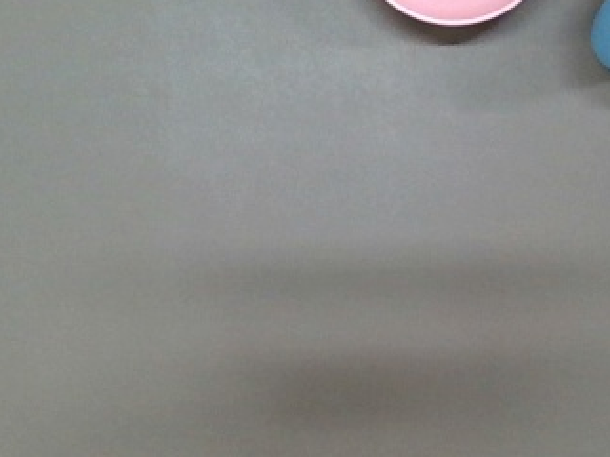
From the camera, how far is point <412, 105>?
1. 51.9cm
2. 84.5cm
1
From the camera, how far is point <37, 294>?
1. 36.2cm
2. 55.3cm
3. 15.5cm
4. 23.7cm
2
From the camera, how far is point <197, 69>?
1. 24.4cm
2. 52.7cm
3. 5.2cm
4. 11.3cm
2
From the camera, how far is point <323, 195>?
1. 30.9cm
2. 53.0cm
2
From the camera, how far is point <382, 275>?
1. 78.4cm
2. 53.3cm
2
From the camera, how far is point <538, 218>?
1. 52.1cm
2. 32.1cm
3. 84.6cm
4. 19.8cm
1
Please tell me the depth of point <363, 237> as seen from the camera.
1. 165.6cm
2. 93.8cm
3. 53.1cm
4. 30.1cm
3
